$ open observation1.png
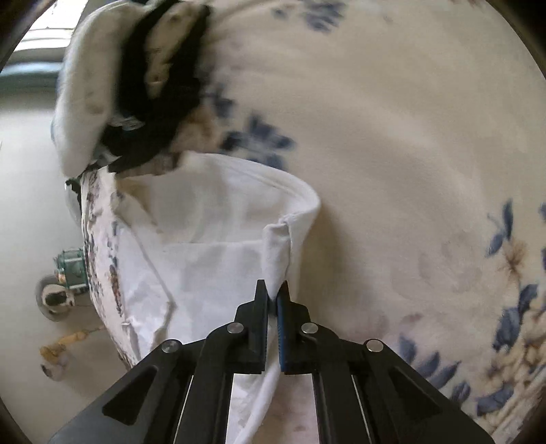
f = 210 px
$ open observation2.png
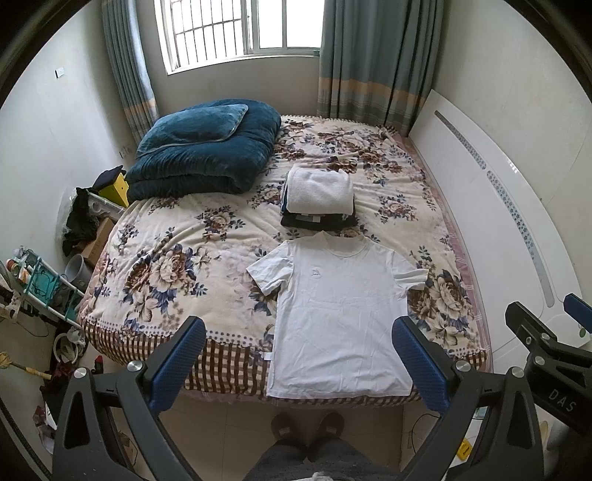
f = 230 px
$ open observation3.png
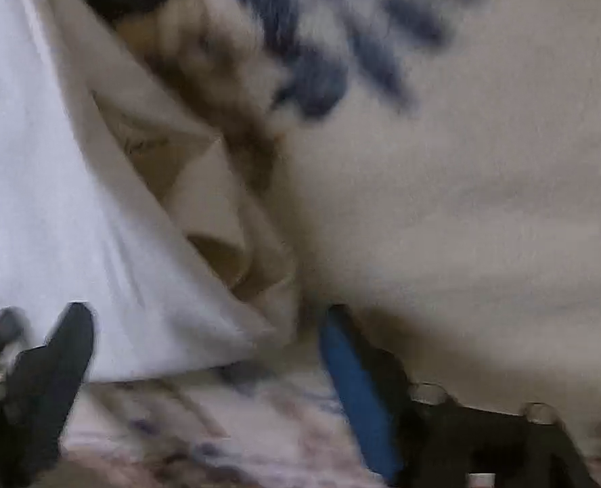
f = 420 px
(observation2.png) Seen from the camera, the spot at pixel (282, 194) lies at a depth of 105.0cm.
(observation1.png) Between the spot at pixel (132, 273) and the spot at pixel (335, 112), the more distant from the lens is the spot at pixel (132, 273).
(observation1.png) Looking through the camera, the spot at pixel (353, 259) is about 14.3cm away.
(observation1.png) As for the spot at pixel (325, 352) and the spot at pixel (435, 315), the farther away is the spot at pixel (435, 315).
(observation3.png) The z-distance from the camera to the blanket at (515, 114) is 10.6cm.
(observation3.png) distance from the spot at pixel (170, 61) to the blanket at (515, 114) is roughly 12.3cm
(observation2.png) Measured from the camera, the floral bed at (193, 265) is 81.4cm away.
